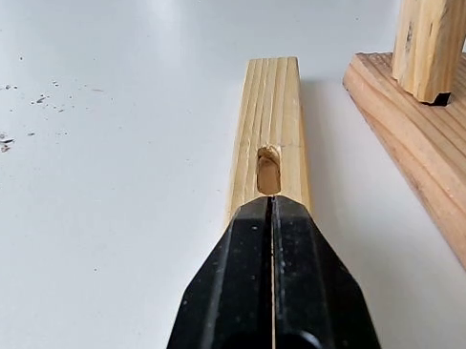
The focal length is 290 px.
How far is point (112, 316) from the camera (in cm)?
10.0
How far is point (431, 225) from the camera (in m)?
0.14
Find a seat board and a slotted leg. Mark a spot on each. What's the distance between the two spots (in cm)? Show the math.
Seat board: pixel (464, 156), depth ≈ 13.7 cm
Slotted leg: pixel (269, 118), depth ≈ 14.4 cm
Offset in the image plane ≈ 9.4 cm
Depth offset = 14.4 - 13.7 = 0.7 cm
Straight-line distance = √(offset in the image plane² + depth offset²) = √(9.4² + 0.7²) = 9.4 cm
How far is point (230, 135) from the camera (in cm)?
16.9
